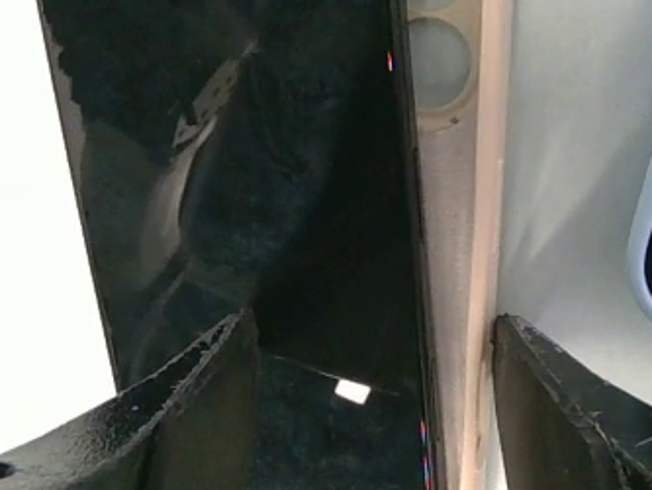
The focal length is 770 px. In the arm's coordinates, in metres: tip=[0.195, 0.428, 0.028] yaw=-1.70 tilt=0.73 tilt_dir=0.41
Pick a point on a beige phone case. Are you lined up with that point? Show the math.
Beige phone case: pixel (461, 132)
Where the gripper would land if lowered straight down: (374, 332)
Error right in the image: about 0.014 m
Error up in the image: about 0.039 m
Image right, in the arm's axes = (cos(yaw), sin(yaw)) = (cos(-1.70), sin(-1.70)) = (-0.129, -0.992)
Image up, in the arm's axes = (-sin(yaw), cos(yaw)) = (0.992, -0.129)
Move = error right * image right + error up * image up = 0.014 * (-0.129, -0.992) + 0.039 * (0.992, -0.129) = (0.037, -0.019) m
New position = tip + move = (0.195, 0.428) + (0.037, -0.019) = (0.232, 0.409) m
Distance to move = sqrt(0.037^2 + (-0.019)^2) = 0.042 m
Lined up (within 0.02 m)? 0.042 >= 0.02, so no
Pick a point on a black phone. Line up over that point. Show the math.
Black phone: pixel (226, 44)
Where the gripper would land if lowered straight down: (374, 332)
Error right in the image: about -0.025 m
Error up in the image: about 0.055 m
Image right, in the arm's axes = (cos(yaw), sin(yaw)) = (cos(-1.70), sin(-1.70)) = (-0.129, -0.992)
Image up, in the arm's axes = (-sin(yaw), cos(yaw)) = (0.992, -0.129)
Move = error right * image right + error up * image up = -0.025 * (-0.129, -0.992) + 0.055 * (0.992, -0.129) = (0.058, 0.018) m
New position = tip + move = (0.195, 0.428) + (0.058, 0.018) = (0.253, 0.446) m
Distance to move = sqrt(0.058^2 + 0.018^2) = 0.061 m
Lined up to begin with (within 0.02 m)? 0.061 >= 0.02, so no
